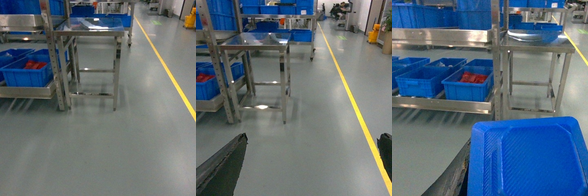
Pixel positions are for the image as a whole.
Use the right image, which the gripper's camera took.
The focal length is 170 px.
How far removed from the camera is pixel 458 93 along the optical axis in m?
1.427

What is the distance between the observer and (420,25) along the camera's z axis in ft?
4.214

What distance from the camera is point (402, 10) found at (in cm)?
119.7

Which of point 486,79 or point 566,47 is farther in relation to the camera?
point 486,79

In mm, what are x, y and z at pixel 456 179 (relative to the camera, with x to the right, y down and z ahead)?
(-13, 31, 65)

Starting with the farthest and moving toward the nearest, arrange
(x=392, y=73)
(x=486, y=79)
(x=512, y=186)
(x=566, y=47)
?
(x=392, y=73)
(x=486, y=79)
(x=566, y=47)
(x=512, y=186)

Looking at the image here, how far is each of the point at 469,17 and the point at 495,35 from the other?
1.577 ft

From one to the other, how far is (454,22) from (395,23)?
70.6 cm

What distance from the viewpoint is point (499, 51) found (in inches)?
49.67

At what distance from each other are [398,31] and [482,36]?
1.821 feet

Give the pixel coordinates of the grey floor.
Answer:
(418, 140)

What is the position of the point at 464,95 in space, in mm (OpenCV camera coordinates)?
(-205, -18, 1423)

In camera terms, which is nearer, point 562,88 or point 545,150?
point 545,150

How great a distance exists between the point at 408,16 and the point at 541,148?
1385mm

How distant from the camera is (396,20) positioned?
1.235 meters

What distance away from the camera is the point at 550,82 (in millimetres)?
1982

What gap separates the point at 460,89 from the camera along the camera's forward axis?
1401mm

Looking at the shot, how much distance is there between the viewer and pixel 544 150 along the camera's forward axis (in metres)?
0.064
